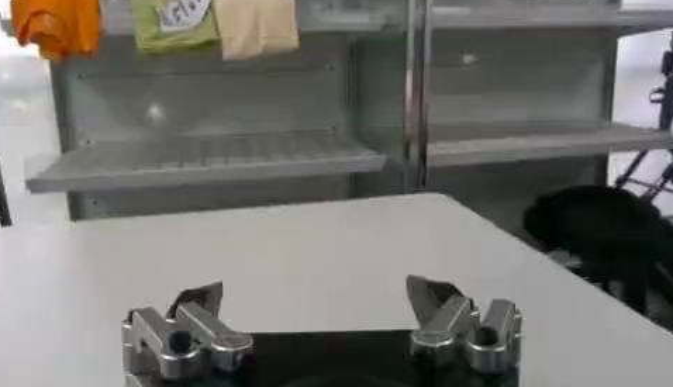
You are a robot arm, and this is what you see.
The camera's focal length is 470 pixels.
The depth gap between the surface at [437, 21] and the farther surface at [292, 183] is 43.4 cm.
From the viewpoint of this photo, the surface at [33, 294] is 42.0 cm away.
The direct distance between the surface at [33, 294] and the surface at [238, 313] works out to 20.5 cm.
The scene depth at the surface at [445, 216] is 63.3 cm.
Along the optical axis, the surface at [14, 35] is offset behind the surface at [238, 313] by 60.9 cm.
